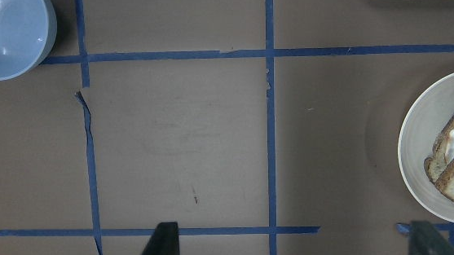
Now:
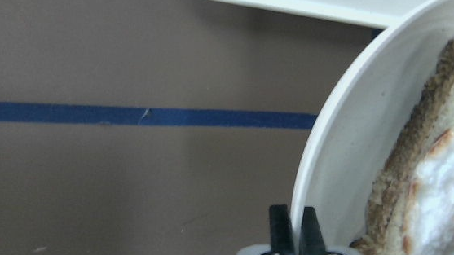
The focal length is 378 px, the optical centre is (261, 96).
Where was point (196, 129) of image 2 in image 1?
[371, 55]
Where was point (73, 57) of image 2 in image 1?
[319, 28]
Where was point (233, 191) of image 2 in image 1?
[390, 84]
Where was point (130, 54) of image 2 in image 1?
[341, 24]
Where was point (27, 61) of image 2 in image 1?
[303, 31]
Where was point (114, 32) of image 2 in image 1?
[334, 15]
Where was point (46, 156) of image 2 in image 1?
[310, 69]
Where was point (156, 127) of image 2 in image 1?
[353, 55]
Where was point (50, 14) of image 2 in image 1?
[310, 11]
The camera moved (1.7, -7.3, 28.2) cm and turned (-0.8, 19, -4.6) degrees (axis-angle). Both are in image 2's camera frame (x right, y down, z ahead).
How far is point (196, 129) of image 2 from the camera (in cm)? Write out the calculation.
Same point in image 1: (371, 55)
Lens distortion: small
With the camera's turn undone = (371, 55) rotated by (0.8, -19, 4.6) degrees = (246, 55)
Disparity in y = 55 − 129 = -74 px
Pixels from centre = 55 − 96 = -41 px
Depth = (focal length × move down − pixels from centre × move ahead) ÷ disparity = (378 × (-7.3) − (-41) × 28.2) ÷ (-74) = (-2759.4 − (-1156.2)) ÷ (-74) = -1603.2 ÷ (-74) = 21.7 cm
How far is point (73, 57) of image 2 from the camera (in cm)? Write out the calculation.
Same point in image 1: (319, 28)
Lens distortion: small
With the camera's turn undone = (319, 28) rotated by (0.8, -19, 4.6) degrees = (198, 22)
Disparity in x = 198 − 73 = 125 px
Pixels from centre = 198 − 261 = -63 px
Depth = (focal length × move right − pixels from centre × move ahead) ÷ disparity = (378 × 1.7 − (-63) × 28.2) ÷ 125 = (642.6 − (-1776.6)) ÷ 125 = 2419.2 ÷ 125 = 19.4 cm
